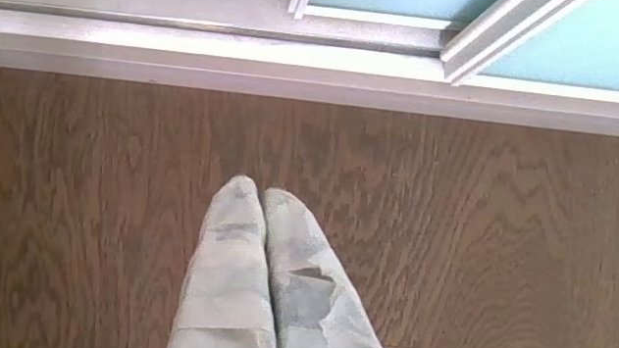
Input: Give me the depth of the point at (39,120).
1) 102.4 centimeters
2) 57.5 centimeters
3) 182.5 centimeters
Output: 2) 57.5 centimeters
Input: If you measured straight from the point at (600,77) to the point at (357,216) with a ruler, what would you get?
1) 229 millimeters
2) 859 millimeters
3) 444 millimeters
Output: 1) 229 millimeters
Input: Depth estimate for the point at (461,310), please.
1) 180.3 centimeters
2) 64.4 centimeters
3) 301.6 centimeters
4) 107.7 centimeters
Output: 2) 64.4 centimeters
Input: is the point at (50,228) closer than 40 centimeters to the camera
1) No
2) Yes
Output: 1) No
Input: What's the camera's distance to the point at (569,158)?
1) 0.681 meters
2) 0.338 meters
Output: 1) 0.681 meters
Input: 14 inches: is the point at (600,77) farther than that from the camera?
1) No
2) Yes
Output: 2) Yes
